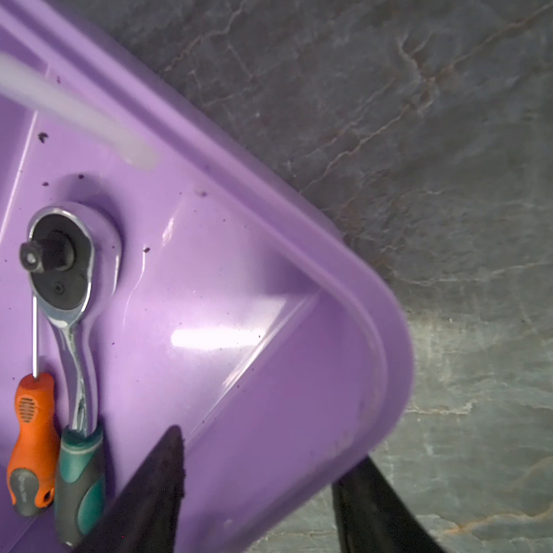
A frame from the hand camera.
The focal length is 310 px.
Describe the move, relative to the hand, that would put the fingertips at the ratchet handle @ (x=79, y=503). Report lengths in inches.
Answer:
It needs 4 in to the left, 4 in down and 1 in forward.
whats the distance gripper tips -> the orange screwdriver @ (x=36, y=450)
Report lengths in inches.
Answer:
Around 5 in to the orange screwdriver.
